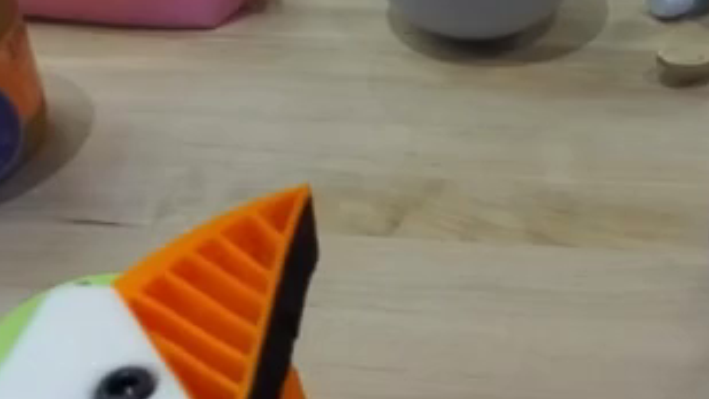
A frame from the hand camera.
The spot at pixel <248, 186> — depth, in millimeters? 455mm
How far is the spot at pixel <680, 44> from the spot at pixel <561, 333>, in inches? 9.9in
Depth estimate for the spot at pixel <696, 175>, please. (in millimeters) 416mm
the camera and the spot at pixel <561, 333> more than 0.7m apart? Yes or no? no
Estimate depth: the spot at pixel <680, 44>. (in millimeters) 510mm
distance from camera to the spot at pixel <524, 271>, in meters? 0.384m
